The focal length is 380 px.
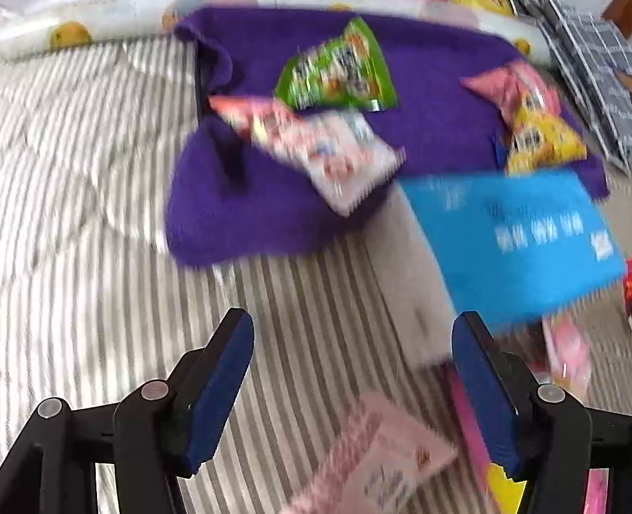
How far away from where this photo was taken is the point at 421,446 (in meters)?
0.16

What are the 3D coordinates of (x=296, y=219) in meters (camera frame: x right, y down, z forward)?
(-0.010, -0.018, 0.188)

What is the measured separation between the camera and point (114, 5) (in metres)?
0.24

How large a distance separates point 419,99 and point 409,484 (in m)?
0.29

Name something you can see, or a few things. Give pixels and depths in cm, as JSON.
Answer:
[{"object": "pink-white packet", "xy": [321, 148], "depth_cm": 19.4}, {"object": "pale pink packet", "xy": [370, 485], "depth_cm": 16.1}, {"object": "purple cloth", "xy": [272, 201], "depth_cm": 18.5}, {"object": "green packet", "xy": [340, 68], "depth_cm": 23.3}, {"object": "yellow packet", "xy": [543, 142], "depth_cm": 22.6}]

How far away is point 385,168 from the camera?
195mm

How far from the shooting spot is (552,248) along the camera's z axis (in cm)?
17.9

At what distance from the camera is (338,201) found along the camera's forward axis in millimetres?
185

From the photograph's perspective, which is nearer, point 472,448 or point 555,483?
point 555,483

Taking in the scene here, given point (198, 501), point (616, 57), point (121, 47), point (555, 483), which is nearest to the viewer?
point (555, 483)

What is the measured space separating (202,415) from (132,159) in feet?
0.66

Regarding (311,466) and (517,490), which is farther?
(311,466)

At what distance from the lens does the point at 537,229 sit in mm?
181

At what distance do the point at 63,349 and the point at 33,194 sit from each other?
106 mm

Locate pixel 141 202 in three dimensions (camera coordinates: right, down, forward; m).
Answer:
(-0.107, -0.030, 0.213)

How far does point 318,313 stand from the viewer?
0.20 m

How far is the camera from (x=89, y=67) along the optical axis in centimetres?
25.2

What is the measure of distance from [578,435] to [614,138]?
440 millimetres
